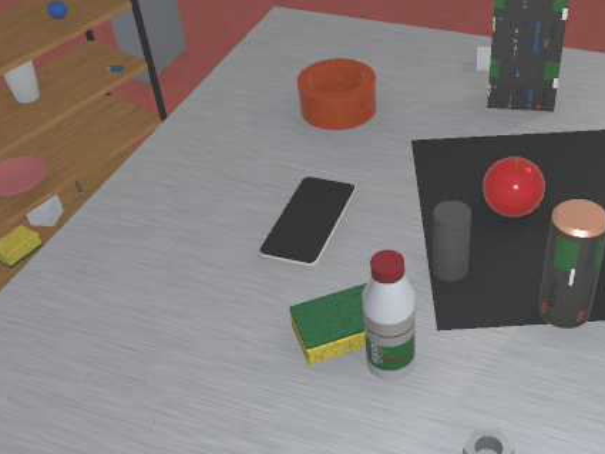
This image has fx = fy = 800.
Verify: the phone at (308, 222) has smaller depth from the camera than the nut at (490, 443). no
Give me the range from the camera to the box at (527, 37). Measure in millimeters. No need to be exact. 1018
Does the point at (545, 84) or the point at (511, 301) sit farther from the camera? point at (545, 84)
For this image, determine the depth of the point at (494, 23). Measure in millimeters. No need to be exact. 1016
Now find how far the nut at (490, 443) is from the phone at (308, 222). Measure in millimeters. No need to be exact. 355
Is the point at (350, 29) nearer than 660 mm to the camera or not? no
